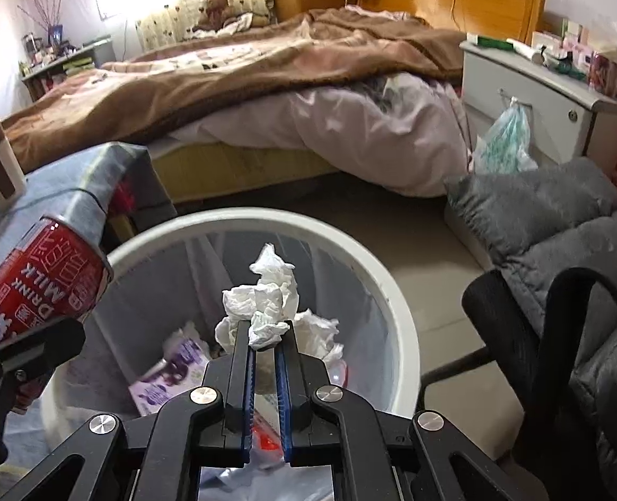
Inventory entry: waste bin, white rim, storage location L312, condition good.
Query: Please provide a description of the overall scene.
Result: A black two-jawed gripper holds crumpled white tissue above a round, white-rimmed bin that already contains some refuse. A red can is at the left, and a black chair with a grey quilted covering stands at the right. Behind them is a bed with a brown blanket, beside a pale cabinet with a plastic bag hanging from it.
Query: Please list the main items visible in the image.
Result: Bin, tissue, gripper, red can, bed, blanket, chair, cabinet
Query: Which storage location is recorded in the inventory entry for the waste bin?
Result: The recorded storage location is L312.
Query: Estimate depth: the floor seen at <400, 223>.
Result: ~102.6 centimeters
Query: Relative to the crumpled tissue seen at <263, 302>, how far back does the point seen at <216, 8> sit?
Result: ~192.2 centimeters
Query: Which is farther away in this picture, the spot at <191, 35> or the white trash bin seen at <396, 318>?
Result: the spot at <191, 35>
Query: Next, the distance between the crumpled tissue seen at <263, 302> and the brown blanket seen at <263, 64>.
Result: ~81.8 centimeters
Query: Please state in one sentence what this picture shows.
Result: The picture shows a black gripper holding crumpled white tissue over a lined waste bin in a bedroom.
